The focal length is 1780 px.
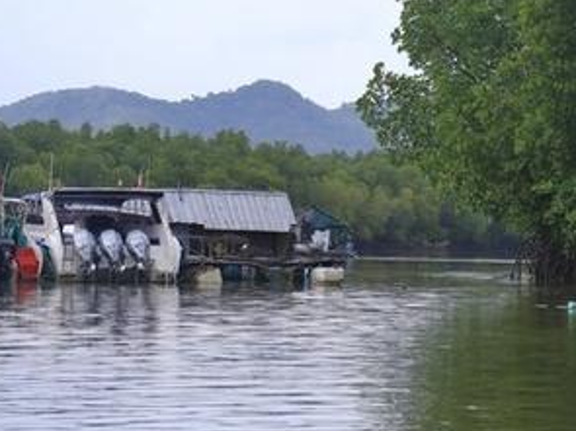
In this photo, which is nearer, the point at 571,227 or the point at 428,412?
the point at 428,412

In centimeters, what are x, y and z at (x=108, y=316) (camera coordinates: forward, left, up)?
(4166, 416, -235)

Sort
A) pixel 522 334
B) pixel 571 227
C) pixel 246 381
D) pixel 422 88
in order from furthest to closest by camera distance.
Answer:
pixel 422 88 > pixel 571 227 > pixel 522 334 > pixel 246 381

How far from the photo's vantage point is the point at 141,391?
22.4 metres

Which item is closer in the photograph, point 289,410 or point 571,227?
point 289,410

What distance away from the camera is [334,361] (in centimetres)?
2761

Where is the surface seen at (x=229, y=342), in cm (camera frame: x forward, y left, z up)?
(3248, 106, -230)

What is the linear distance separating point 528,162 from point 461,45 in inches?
387

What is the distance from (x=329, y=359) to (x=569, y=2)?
108 feet

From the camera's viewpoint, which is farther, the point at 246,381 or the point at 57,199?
the point at 57,199

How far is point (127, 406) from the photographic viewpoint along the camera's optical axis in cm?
2051

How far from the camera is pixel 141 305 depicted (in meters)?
48.4

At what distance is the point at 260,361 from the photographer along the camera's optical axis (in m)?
27.7

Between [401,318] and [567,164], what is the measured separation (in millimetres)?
19432

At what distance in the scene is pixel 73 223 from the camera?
68.2 m

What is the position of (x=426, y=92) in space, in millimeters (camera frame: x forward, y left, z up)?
(77254, -6042, 5364)

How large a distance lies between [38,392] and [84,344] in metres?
9.57

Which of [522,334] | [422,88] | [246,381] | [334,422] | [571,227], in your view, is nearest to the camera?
[334,422]

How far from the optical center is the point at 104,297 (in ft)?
175

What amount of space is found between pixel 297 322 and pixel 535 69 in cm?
2425

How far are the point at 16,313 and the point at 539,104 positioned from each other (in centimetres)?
2399

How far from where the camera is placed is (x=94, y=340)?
32690 millimetres

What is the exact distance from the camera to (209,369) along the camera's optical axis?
1025 inches
